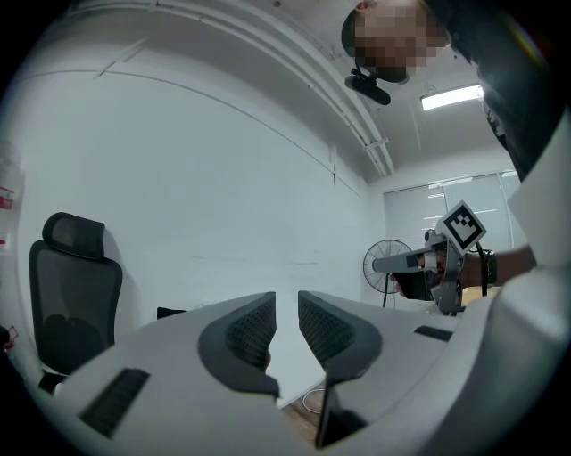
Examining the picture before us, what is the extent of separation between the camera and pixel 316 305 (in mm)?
86

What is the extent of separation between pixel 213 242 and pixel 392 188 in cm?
286.0

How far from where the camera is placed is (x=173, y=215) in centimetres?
56.6

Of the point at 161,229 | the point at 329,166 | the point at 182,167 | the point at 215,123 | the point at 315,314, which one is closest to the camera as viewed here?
the point at 315,314

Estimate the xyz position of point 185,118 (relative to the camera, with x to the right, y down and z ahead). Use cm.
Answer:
(-62.8, -68.9, 58.3)

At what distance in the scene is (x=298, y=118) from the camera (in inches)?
50.47

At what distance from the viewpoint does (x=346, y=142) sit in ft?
6.914

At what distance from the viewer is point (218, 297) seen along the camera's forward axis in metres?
0.663

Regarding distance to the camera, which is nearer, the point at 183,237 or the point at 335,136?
the point at 183,237

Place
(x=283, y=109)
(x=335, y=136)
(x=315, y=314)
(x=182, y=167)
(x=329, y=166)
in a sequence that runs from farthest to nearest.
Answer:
(x=335, y=136), (x=329, y=166), (x=283, y=109), (x=182, y=167), (x=315, y=314)

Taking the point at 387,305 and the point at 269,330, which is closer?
the point at 269,330

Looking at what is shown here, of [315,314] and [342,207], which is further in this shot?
[342,207]

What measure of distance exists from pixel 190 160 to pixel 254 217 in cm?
51.7

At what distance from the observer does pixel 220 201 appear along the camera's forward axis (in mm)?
731

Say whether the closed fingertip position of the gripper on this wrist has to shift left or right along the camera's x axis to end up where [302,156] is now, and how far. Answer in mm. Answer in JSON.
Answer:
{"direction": "right", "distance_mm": 159}

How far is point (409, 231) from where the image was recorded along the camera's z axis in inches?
69.16

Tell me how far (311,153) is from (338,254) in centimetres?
116.4

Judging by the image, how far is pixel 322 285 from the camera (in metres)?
1.245

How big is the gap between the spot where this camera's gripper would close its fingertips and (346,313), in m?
0.049

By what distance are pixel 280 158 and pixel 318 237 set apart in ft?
2.579

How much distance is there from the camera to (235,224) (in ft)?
2.544

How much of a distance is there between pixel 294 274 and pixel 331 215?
77.8 centimetres

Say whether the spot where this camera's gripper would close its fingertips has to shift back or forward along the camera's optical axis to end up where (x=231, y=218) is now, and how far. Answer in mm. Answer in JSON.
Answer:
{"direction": "forward", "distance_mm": 655}

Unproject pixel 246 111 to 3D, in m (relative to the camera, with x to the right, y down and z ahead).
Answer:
(-0.316, -0.940, 0.867)

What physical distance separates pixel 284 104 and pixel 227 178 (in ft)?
3.841

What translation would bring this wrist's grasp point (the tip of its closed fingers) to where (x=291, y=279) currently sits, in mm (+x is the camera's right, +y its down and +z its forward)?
(34, 344, 897)

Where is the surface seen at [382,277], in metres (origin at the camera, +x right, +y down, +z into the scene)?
(1.397, 0.719, 1.657)
